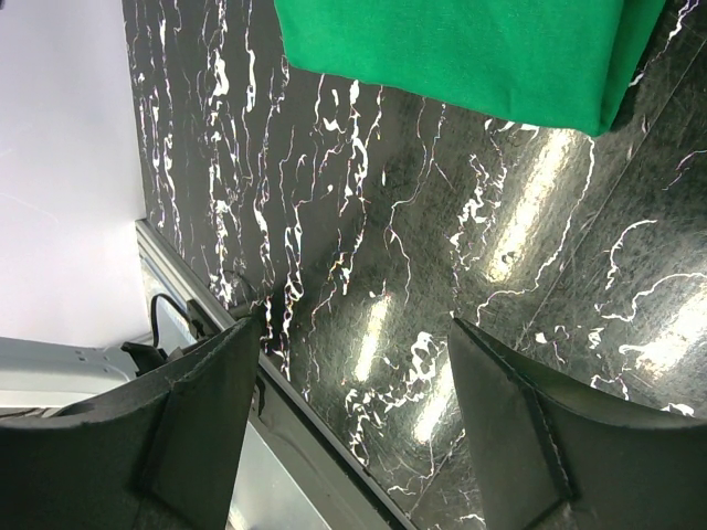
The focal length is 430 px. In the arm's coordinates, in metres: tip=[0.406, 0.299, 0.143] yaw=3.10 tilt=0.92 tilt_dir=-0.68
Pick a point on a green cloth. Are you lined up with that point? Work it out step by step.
Green cloth: pixel (550, 63)
Going straight down, the gripper lands at: (530, 242)
Error right in the picture ≈ 0.007 m
Error up in the picture ≈ 0.086 m
Picture right, in the arm's axes = (cos(yaw), sin(yaw)) = (cos(3.10), sin(3.10)) = (-0.999, 0.042)
Picture up, in the arm's axes = (-sin(yaw), cos(yaw)) = (-0.042, -0.999)
Move = error right · picture right + error up · picture up = 0.007 · (-0.999, 0.042) + 0.086 · (-0.042, -0.999) = (-0.011, -0.086) m
Target = tip + move = (0.406, 0.299) + (-0.011, -0.086) = (0.395, 0.213) m
Distance to move = √((-0.011)² + (-0.086)²) = 0.087 m
Lined up (within 0.02 m)? 0.087 ≥ 0.02, so no
